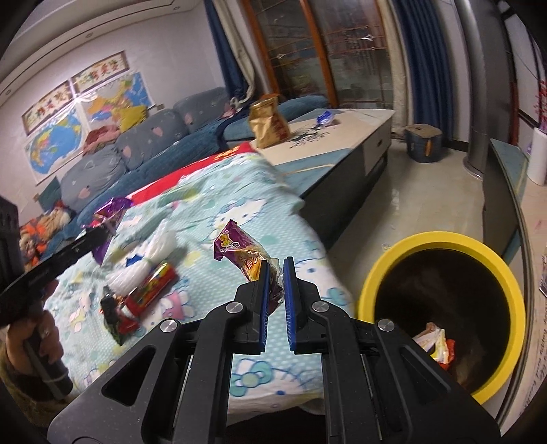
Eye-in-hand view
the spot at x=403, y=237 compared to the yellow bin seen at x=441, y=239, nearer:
yellow bin seen at x=441, y=239
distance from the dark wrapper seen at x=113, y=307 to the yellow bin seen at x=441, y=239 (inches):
18.8
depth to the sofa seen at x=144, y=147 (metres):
2.156
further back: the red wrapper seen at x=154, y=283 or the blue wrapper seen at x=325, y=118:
blue wrapper
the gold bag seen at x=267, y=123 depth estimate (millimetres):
996
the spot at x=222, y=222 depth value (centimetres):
34.7
